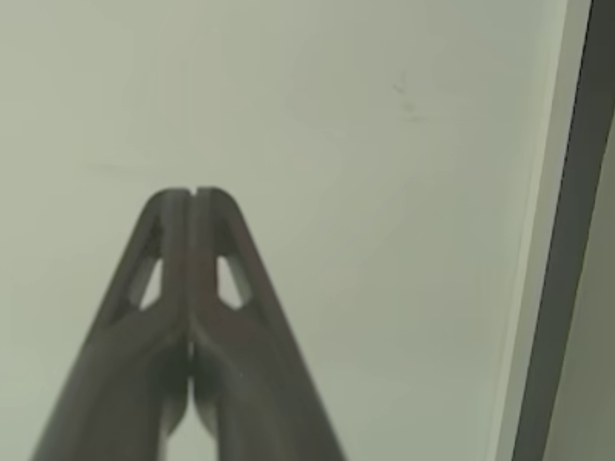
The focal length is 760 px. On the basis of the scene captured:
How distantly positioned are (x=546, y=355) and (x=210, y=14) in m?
0.55

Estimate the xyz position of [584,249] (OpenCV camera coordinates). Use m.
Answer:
(0.287, 0.018, 0.841)

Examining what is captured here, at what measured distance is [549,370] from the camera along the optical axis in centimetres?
91.5

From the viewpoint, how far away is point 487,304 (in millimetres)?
854

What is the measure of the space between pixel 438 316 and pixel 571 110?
0.25 metres

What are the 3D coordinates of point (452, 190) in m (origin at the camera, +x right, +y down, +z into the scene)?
(0.138, -0.041, 0.769)

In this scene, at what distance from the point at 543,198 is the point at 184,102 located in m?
0.38

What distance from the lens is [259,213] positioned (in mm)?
722

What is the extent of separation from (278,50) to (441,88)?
0.16m

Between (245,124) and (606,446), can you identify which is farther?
(606,446)

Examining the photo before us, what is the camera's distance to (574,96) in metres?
0.74

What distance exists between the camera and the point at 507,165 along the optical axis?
772 mm

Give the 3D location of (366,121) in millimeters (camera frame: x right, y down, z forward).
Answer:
(50, -102, 706)

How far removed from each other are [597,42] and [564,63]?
33mm

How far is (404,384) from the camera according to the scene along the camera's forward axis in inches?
34.76

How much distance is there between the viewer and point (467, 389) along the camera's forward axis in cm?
91.2

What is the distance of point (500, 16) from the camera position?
69.0 cm

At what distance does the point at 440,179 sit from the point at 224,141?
22.1 centimetres

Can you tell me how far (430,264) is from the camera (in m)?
0.81
